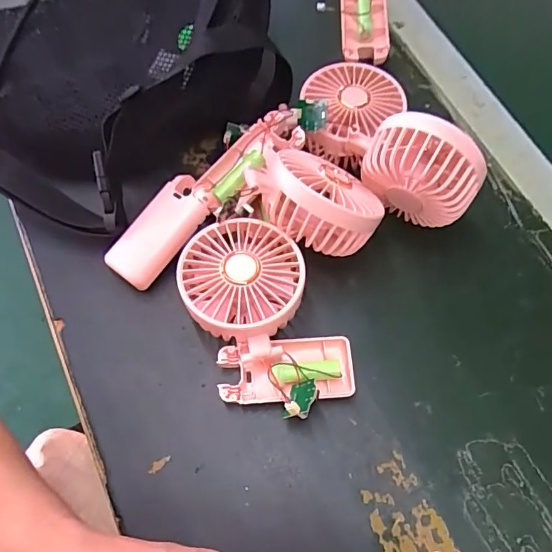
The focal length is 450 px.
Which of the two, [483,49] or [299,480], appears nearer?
[299,480]

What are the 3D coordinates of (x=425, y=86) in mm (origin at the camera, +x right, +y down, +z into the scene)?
(142, -170, 456)

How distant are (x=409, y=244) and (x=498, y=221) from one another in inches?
3.05

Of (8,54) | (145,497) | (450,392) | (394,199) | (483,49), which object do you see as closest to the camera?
(145,497)

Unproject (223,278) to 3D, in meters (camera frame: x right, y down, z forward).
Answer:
(-0.035, 0.005, 0.320)

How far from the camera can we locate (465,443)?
0.30 m

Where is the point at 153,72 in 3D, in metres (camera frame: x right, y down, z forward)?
(-0.093, -0.151, 0.391)

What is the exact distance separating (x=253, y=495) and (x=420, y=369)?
151 millimetres

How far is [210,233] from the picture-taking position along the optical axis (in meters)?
0.34

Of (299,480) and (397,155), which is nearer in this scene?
(299,480)

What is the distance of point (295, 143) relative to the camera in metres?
0.38

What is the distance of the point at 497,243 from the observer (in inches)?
14.79

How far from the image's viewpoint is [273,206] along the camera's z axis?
1.102 ft

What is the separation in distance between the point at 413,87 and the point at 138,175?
10.51 inches

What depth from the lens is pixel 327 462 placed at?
0.963ft

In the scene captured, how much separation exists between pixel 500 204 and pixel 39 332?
1.27m

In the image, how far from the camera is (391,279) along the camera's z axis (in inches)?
14.43

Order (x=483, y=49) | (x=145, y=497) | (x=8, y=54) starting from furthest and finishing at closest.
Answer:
(x=483, y=49), (x=8, y=54), (x=145, y=497)

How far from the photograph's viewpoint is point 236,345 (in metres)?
0.33

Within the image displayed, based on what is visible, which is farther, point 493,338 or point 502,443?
point 493,338

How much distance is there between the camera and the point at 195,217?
36.3 cm

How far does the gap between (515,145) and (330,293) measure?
213 millimetres

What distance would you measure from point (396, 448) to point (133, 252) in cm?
24.3
